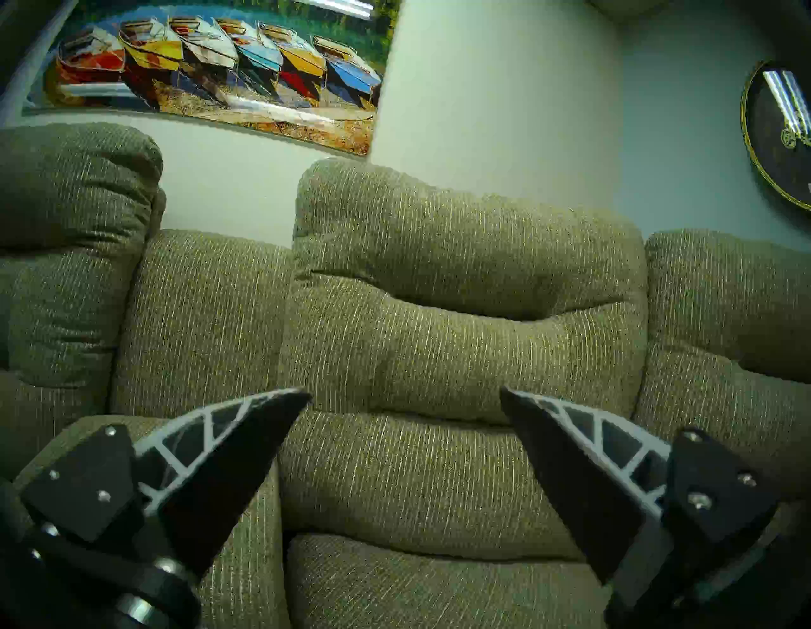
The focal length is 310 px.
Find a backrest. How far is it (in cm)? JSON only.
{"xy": [432, 298], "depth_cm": 56.6}
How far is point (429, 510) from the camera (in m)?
0.437
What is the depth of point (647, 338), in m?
0.530
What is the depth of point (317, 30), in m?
0.803
